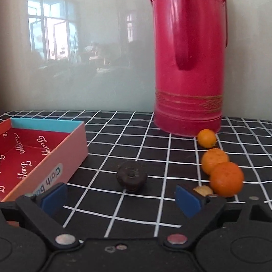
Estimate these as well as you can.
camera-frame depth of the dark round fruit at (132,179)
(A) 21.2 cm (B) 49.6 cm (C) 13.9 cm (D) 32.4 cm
(A)
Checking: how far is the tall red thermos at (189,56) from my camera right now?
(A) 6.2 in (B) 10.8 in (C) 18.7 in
(B)
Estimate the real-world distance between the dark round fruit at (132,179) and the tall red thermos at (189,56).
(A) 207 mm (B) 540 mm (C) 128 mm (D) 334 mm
(A)
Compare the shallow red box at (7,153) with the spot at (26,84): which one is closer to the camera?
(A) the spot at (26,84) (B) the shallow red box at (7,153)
(B)
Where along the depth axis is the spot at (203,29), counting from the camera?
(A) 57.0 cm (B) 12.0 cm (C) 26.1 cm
(C)
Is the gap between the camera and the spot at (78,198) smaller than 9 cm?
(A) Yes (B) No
(B)
